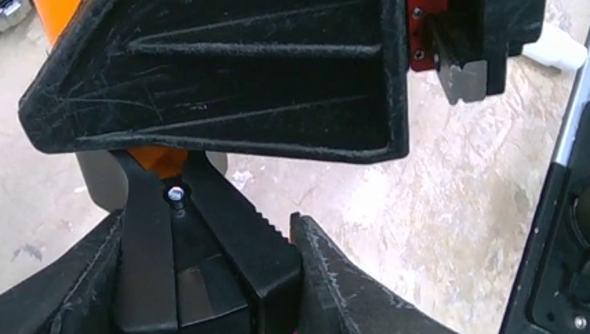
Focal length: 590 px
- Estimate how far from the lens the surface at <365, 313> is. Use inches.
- 3.4 inches.
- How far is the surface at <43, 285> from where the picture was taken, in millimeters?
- 93 millimeters.
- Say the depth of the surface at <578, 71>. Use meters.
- 0.534 meters.
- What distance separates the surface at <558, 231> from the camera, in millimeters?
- 482 millimeters.
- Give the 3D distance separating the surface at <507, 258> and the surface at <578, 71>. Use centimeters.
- 18.3 centimeters.
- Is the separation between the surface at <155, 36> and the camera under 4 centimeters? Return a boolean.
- False
